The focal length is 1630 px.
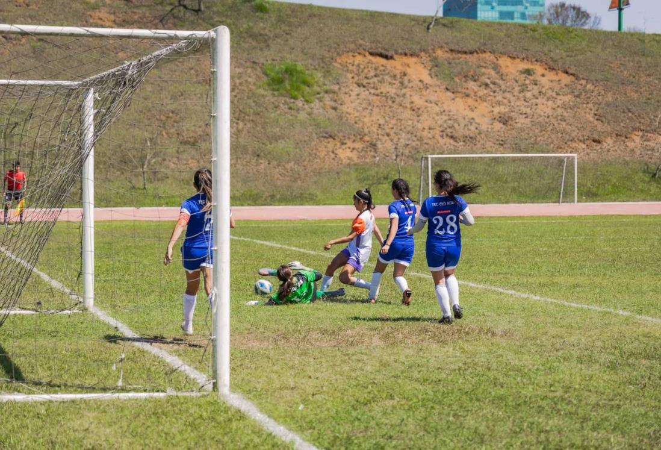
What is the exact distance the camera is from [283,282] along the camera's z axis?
19.2m

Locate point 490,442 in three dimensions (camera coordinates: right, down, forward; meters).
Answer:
(0.90, 1.21, 9.10)

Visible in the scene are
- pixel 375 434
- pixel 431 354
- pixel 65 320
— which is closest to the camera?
pixel 375 434

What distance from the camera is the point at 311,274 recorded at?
19.7m

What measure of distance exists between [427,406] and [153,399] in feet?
6.09

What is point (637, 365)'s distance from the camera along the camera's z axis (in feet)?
41.8

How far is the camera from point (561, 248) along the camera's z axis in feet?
106

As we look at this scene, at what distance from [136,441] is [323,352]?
4.57 meters

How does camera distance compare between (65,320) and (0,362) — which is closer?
(0,362)

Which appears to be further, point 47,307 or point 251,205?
point 251,205

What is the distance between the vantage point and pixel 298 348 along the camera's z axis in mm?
13969

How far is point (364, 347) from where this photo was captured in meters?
14.1

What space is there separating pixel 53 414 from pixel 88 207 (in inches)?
338

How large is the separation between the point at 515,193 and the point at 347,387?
63.6m

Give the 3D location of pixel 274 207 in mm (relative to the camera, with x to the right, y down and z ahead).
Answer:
(-2258, -708, 66062)

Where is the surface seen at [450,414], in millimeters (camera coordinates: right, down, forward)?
(746, 1175, 10125)

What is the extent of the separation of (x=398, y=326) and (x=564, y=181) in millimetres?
60817

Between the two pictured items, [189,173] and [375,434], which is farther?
[189,173]

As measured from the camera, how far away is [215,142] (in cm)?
1152

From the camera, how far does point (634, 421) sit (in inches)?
390

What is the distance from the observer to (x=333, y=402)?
1062 centimetres

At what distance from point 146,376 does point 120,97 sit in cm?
219

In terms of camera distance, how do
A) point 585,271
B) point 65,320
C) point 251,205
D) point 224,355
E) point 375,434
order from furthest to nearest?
point 251,205, point 585,271, point 65,320, point 224,355, point 375,434
